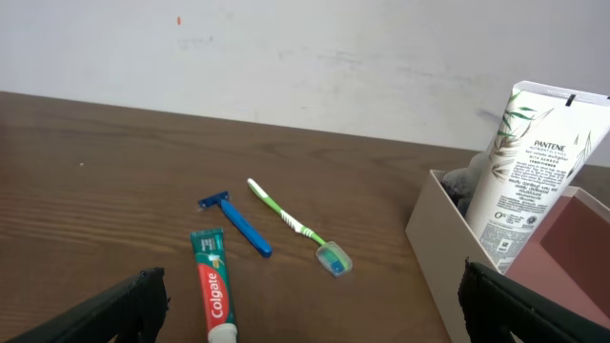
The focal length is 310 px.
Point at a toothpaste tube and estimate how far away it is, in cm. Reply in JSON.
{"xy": [206, 239], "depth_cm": 31.8}
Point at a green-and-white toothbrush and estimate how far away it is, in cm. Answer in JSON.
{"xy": [334, 257], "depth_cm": 31.8}
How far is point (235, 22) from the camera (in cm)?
52.2
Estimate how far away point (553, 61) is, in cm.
56.4
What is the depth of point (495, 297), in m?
0.077
